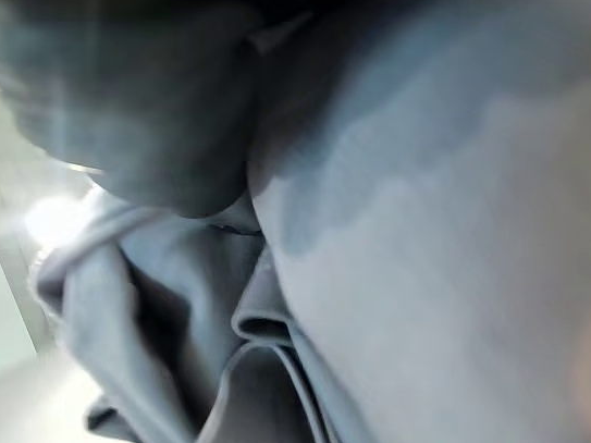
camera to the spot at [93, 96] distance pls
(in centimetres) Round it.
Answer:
It's 6 centimetres away.
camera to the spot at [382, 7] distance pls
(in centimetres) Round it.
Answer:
It's 7 centimetres away.
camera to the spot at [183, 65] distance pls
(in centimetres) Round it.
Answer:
It's 6 centimetres away.
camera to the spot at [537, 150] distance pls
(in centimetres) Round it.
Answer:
It's 5 centimetres away.
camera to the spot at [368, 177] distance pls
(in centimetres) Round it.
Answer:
It's 6 centimetres away.
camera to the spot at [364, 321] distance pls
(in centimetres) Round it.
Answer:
It's 7 centimetres away.
